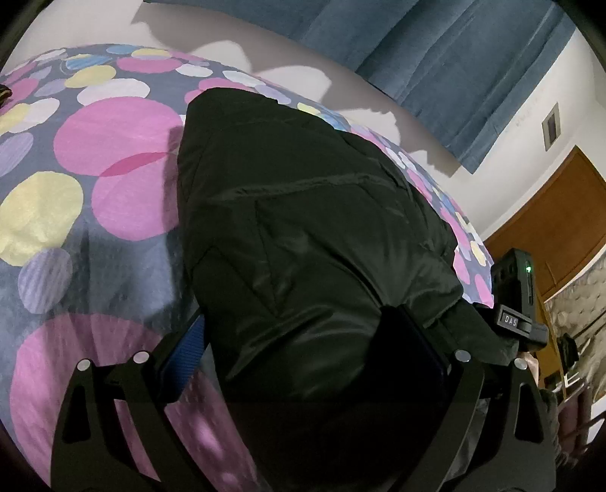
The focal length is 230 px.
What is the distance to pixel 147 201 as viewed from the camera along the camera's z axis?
153mm

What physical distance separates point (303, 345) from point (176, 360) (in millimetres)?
51

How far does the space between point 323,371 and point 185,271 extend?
107 millimetres

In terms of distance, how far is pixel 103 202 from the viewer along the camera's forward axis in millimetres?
129

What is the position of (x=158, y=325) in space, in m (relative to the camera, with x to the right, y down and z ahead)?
(-0.081, 0.045, 0.109)

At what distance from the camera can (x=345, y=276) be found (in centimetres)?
11.4

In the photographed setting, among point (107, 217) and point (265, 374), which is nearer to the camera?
point (265, 374)

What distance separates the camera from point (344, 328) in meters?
0.099

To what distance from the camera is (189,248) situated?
121 mm

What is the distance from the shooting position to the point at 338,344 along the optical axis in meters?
0.095

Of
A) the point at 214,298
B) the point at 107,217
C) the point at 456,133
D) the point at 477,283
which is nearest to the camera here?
the point at 214,298

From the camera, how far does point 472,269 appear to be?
510 millimetres

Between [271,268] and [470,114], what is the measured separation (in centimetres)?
104.0

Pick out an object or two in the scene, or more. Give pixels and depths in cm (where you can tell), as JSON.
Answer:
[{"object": "blue curtain", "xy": [454, 57]}, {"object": "brown wooden door", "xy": [560, 219]}, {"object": "spotted bedspread", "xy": [75, 189]}, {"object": "black padded jacket", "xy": [303, 208], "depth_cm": 12.6}]

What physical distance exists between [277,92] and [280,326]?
0.535 metres

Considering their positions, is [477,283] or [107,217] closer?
[107,217]

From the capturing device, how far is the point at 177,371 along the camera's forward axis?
0.229 feet

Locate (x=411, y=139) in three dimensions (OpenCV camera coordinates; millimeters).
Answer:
(484, -476, 883)
